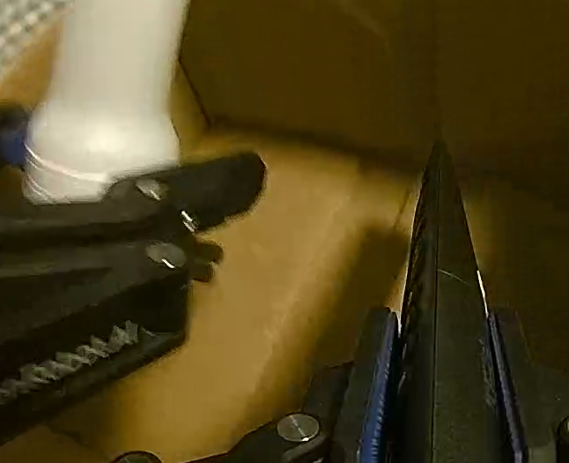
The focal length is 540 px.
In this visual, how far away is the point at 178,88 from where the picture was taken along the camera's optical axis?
10.21 inches

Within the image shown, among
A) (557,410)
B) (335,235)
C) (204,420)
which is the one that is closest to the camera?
(557,410)

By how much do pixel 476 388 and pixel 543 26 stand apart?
0.118 metres

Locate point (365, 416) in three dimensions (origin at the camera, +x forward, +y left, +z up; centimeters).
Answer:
(8.2, -1.2, -2.9)

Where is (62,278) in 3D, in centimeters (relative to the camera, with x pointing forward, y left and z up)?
(8.5, 3.7, -0.8)

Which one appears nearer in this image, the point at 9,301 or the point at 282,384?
the point at 9,301

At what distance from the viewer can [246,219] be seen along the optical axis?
24.2cm

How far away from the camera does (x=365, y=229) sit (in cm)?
22.6

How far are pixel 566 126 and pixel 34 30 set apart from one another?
15.84 inches

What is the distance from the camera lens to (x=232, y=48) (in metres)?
0.226

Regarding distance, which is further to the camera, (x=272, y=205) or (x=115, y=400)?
(x=272, y=205)

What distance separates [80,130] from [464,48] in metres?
0.125

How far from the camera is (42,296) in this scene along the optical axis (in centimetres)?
8.3

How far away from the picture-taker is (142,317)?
0.322 feet

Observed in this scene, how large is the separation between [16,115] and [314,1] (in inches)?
4.32

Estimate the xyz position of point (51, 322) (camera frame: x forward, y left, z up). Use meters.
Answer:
(0.081, 0.038, -0.015)

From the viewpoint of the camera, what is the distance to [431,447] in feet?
0.242

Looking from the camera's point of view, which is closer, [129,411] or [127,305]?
[127,305]

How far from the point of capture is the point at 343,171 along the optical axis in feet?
0.795

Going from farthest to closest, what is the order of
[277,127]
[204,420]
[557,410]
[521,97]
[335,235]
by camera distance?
[277,127], [335,235], [204,420], [521,97], [557,410]

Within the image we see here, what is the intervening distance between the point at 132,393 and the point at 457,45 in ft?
0.588

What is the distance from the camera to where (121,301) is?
0.300 ft

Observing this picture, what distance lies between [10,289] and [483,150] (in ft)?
0.594
